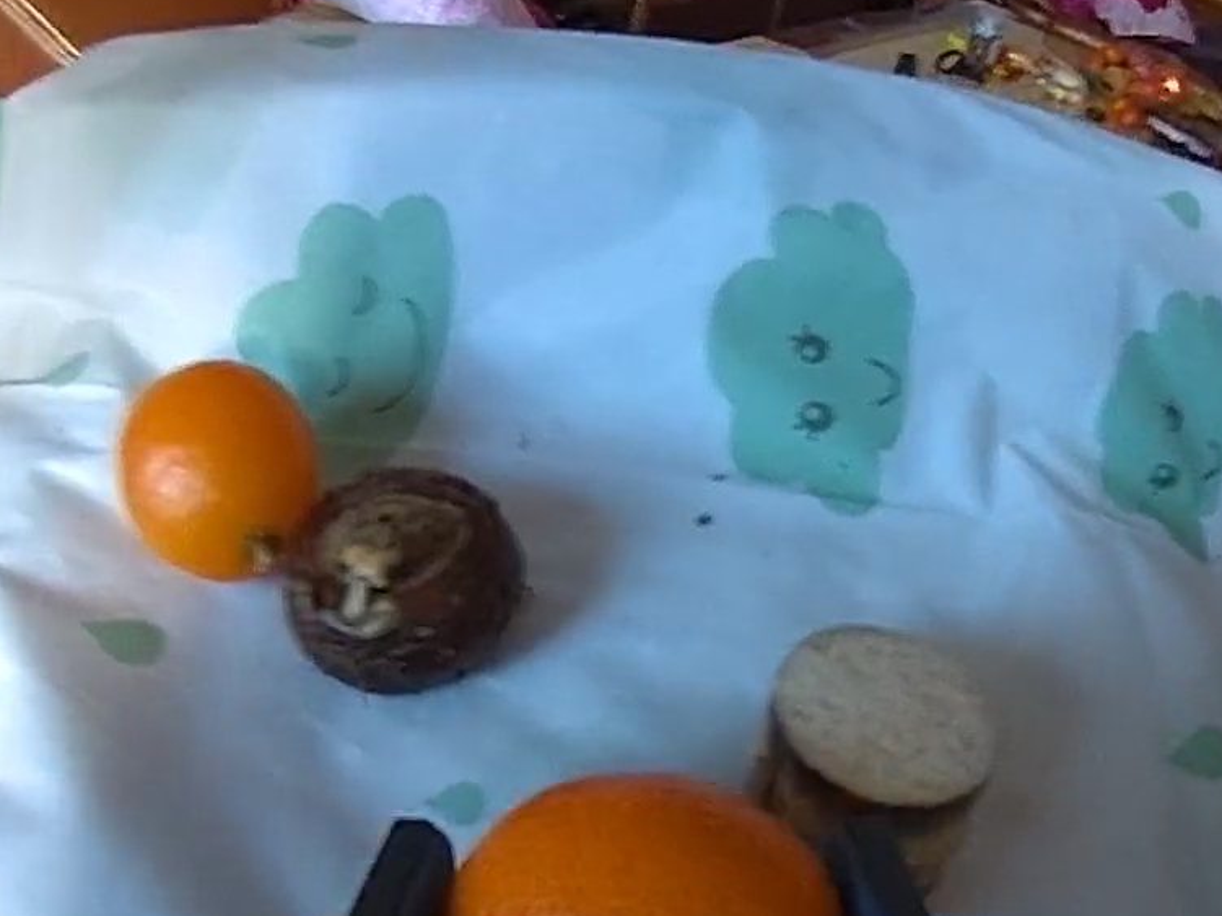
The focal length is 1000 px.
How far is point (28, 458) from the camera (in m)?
0.168
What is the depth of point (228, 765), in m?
0.138
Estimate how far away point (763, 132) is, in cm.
19.2
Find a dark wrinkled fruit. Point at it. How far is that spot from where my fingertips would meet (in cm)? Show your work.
Where the fingertips would meet: pixel (632, 853), depth ≈ 13.1 cm
Dark wrinkled fruit: pixel (405, 578), depth ≈ 14.6 cm
Ahead = object depth − fingertip depth = 14.6 − 13.1 = 1.5 cm
Right of the fingertips ≈ -3.4 cm
Down from the fingertips ≈ -3.7 cm
Straight-line distance = √(ahead² + right² + down²) = √(1.5² + (-3.4)² + (-3.7)²) = 5.2 cm
